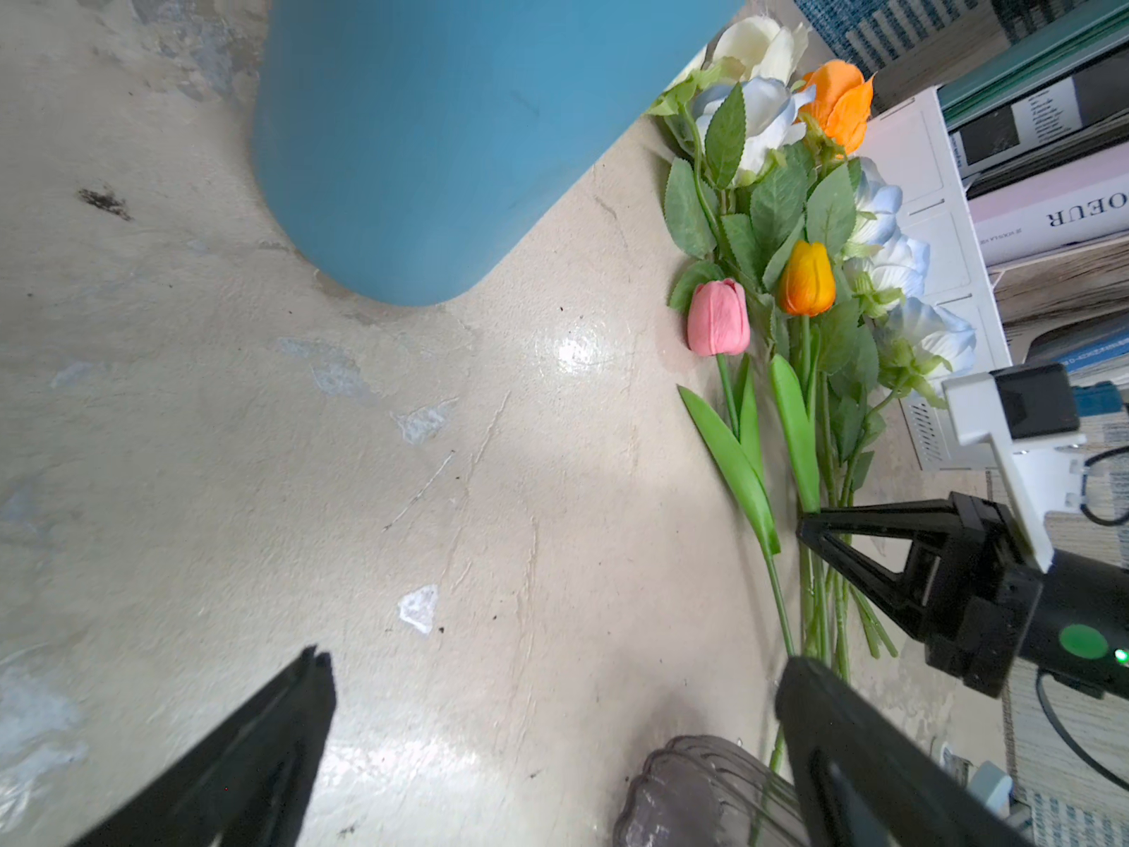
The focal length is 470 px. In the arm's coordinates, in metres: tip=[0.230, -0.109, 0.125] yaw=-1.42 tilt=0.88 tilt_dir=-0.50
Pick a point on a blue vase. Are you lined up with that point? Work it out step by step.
Blue vase: at (435, 116)
Spot straight below the gripper: (393, 599)
Offset right in the picture ≈ -0.030 m (as if seen from straight overhead; perspective puts the point's pixel right of the landing spot)
Offset up in the picture ≈ 0.112 m
Picture right, in the arm's axes = (cos(yaw), sin(yaw)) = (cos(-1.42), sin(-1.42)) = (0.150, -0.989)
Picture up, in the arm's axes = (-sin(yaw), cos(yaw)) = (0.989, 0.150)
Move = offset right × picture right + offset up × picture up = -0.030 × (0.150, -0.989) + 0.112 × (0.989, 0.150) = (0.106, 0.046) m
New position = tip + move = (0.230, -0.109) + (0.106, 0.046) = (0.336, -0.063) m
Length of the move = √(0.106² + 0.046²) = 0.116 m
Lined up (within 0.02 m)? 0.116 ≥ 0.02, so no
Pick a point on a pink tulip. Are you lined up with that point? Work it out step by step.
Pink tulip: at (717, 315)
Spot straight below the gripper: (393, 599)
Offset right in the picture ≈ 0.165 m
Offset up in the picture ≈ 0.135 m
Picture right, in the arm's axes = (cos(yaw), sin(yaw)) = (cos(-1.42), sin(-1.42)) = (0.150, -0.989)
Picture up, in the arm's axes = (-sin(yaw), cos(yaw)) = (0.989, 0.150)
Move = offset right × picture right + offset up × picture up = 0.165 × (0.150, -0.989) + 0.135 × (0.989, 0.150) = (0.158, -0.143) m
New position = tip + move = (0.230, -0.109) + (0.158, -0.143) = (0.388, -0.252) m
Length of the move = √(0.158² + (-0.143)²) = 0.213 m
Lined up (within 0.02 m)? 0.213 ≥ 0.02, so no
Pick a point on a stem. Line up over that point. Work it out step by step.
Stem: at (722, 363)
Spot straight below the gripper: (393, 599)
Offset right in the picture ≈ 0.182 m
Offset up in the picture ≈ 0.114 m
Picture right, in the arm's axes = (cos(yaw), sin(yaw)) = (cos(-1.42), sin(-1.42)) = (0.150, -0.989)
Picture up, in the arm's axes = (-sin(yaw), cos(yaw)) = (0.989, 0.150)
Move = offset right × picture right + offset up × picture up = 0.182 × (0.150, -0.989) + 0.114 × (0.989, 0.150) = (0.140, -0.163) m
New position = tip + move = (0.230, -0.109) + (0.140, -0.163) = (0.370, -0.272) m
Length of the move = √(0.140² + (-0.163)²) = 0.215 m
Lined up before moving (within 0.02 m)? 0.215 ≥ 0.02, so no
